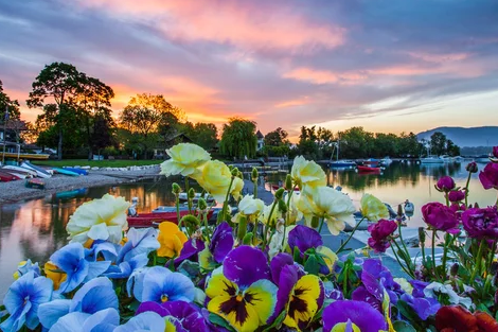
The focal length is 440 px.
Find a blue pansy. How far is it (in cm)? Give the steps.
Position in the image: (76, 265)
Edge pixels: (51, 260), (105, 271)
Apparent span = √((105 - 51)² + (271 - 260)²) = 55 px
True span ≈ 5.3 cm
Depth = focal length · true span / apparent span = 440 · 5.3 / 55 = 42.4 cm
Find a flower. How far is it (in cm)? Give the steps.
Position in the image: (99, 220)
Edge pixels: (68, 232), (129, 206)
Apparent span = √((129 - 68)² + (232 - 206)²) = 66 px
True span ≈ 7.5 cm
Depth = focal length · true span / apparent span = 440 · 7.5 / 66 = 50.0 cm
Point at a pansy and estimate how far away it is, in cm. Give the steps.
Position in the image: (163, 286)
Edge pixels: (135, 284), (193, 287)
Apparent span = √((193 - 135)² + (287 - 284)²) = 58 px
True span ≈ 5.2 cm
Depth = focal length · true span / apparent span = 440 · 5.2 / 58 = 39.4 cm
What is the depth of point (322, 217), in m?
0.539
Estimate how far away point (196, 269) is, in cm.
46.0
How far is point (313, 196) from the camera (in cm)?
53.1
